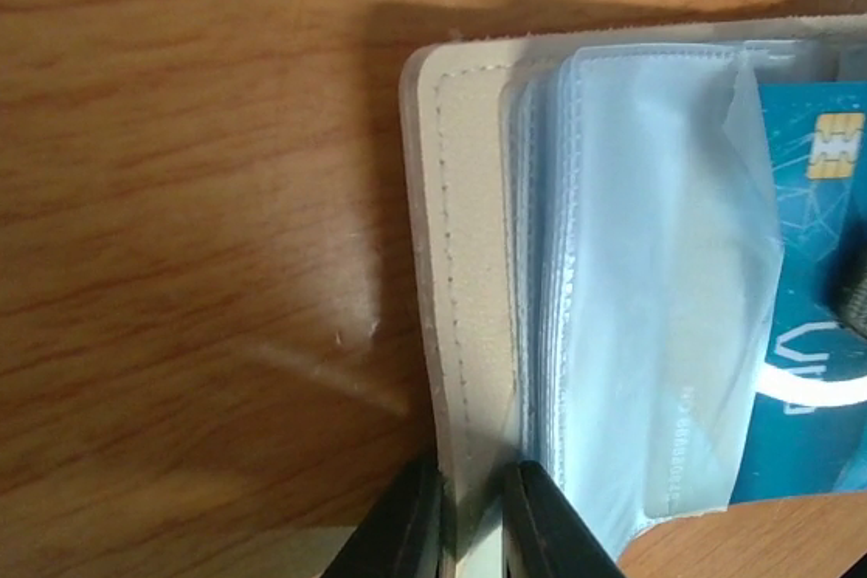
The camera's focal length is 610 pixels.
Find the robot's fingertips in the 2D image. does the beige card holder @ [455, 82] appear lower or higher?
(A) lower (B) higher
(B) higher

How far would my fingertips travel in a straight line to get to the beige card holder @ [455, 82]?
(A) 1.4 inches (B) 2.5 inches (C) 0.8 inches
(B) 2.5 inches

